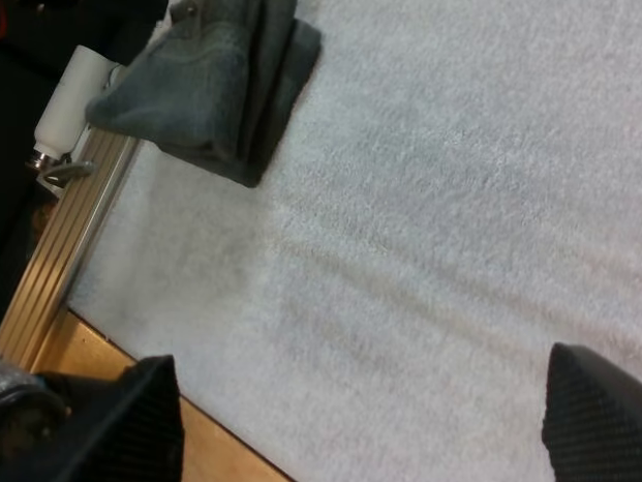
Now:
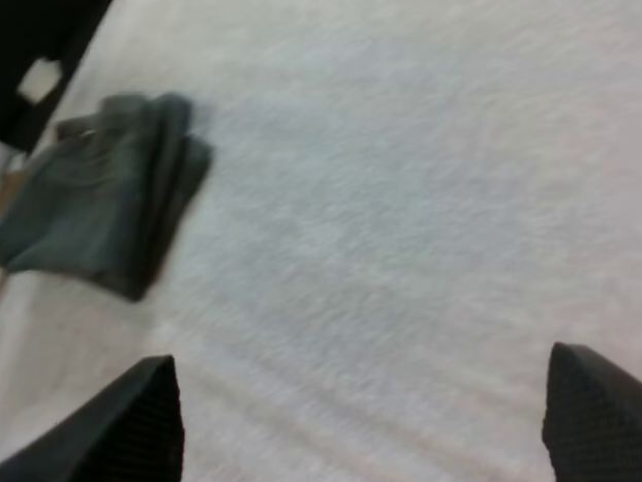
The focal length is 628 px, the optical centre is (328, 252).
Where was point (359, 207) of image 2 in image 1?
[480, 88]
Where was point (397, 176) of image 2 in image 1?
[523, 54]
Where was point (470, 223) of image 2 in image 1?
[604, 99]
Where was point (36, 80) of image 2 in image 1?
out of view
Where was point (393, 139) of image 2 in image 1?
[518, 15]
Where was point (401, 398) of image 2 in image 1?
[524, 273]
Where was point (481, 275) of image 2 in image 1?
[614, 151]
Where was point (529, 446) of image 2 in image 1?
out of view
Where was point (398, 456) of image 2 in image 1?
[520, 326]
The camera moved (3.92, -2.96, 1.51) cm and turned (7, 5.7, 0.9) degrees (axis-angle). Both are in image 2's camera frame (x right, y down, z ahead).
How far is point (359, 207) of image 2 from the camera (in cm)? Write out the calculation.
Match in image 1: (480, 88)
Lens distortion: small
Corrected for the turn = (480, 88) rotated by (-7, -5.7, -0.9) degrees = (410, 168)
Disparity in x = 410 - 359 = 51 px
Pixels from centre = 410 - 328 = 82 px
Depth = (focal length * move right - pixels from centre * move ahead) / disparity = (628 * 3.92 - 82 * 1.51) / 51 = (2461.76 - 123.82) / 51 = 2337.94 / 51 = 45.8 cm
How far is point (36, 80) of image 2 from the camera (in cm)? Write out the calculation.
Match in image 1: out of view, so can't triangulate
Depth by eye ~ 114.4 cm
